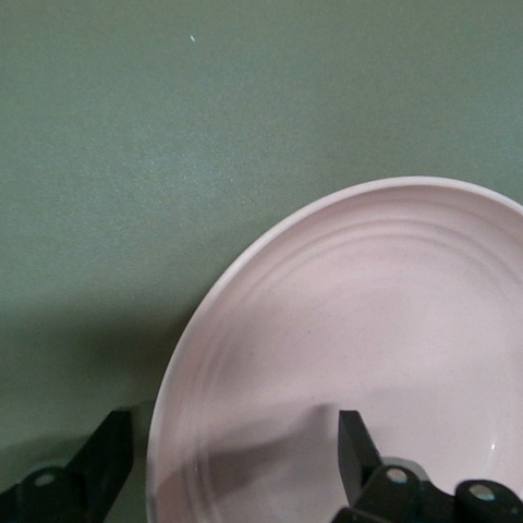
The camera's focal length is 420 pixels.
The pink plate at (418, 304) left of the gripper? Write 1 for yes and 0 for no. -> 0
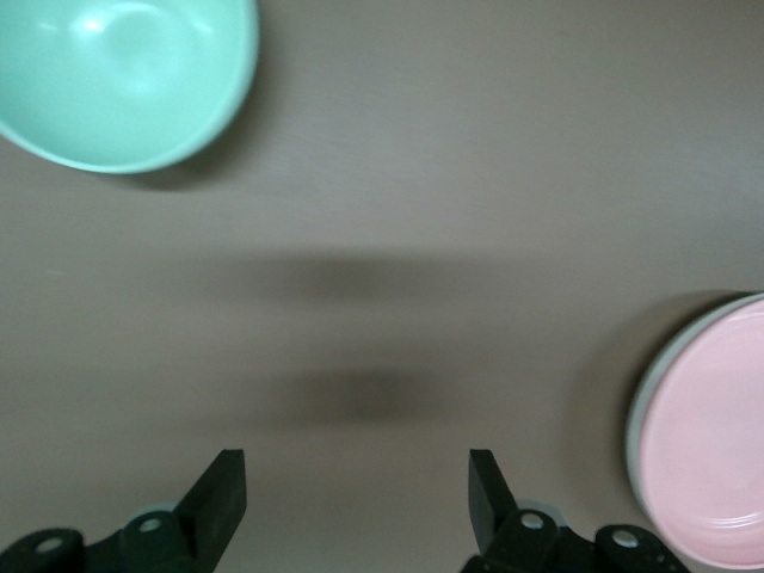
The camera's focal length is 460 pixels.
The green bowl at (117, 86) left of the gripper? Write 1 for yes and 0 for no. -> 1
